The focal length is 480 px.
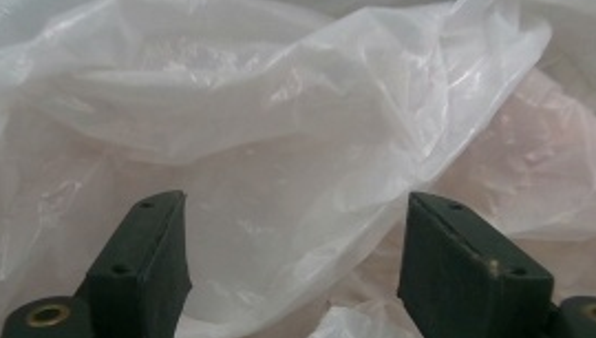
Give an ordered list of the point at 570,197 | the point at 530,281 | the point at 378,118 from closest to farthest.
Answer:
the point at 530,281 → the point at 378,118 → the point at 570,197

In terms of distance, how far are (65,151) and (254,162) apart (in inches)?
1.89

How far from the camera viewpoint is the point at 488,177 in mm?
119

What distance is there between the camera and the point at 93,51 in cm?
8.6

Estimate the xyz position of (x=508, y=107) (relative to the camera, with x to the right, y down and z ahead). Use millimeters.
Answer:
(54, -16, 130)

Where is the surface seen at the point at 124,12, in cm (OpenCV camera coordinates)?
(-3.2, -2.9, 8.7)

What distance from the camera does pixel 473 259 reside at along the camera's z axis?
7.6 cm

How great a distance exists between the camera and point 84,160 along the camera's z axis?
0.11 metres

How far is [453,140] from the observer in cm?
10.0

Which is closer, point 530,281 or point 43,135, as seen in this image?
point 530,281

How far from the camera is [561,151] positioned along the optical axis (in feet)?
0.42

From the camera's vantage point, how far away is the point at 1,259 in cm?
10.7

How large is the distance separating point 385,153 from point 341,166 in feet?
0.04

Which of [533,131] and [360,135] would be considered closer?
[360,135]

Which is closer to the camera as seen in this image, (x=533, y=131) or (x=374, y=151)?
(x=374, y=151)

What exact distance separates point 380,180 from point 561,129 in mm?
58

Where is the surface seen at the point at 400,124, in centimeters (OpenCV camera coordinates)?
(2.0, -0.9, 10.0)

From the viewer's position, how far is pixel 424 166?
98 mm

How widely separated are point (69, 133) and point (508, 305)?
10.0cm

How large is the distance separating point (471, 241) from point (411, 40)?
5.6 cm

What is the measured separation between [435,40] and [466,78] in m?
0.01

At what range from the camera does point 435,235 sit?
87 mm

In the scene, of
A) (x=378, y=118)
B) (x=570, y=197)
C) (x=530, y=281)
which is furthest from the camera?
(x=570, y=197)
